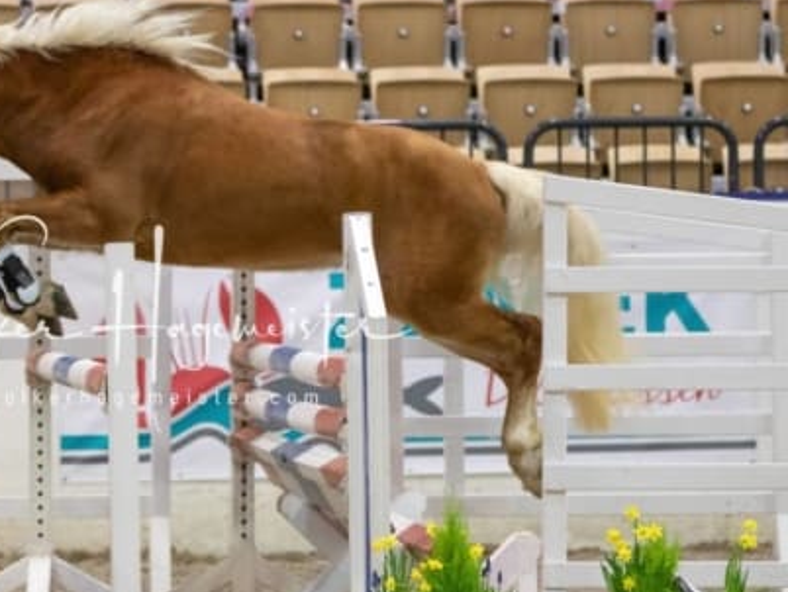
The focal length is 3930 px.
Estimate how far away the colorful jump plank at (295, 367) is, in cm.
1163.1
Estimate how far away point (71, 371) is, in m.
12.282
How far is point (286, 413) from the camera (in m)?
11.425
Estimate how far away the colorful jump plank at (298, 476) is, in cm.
1176.0
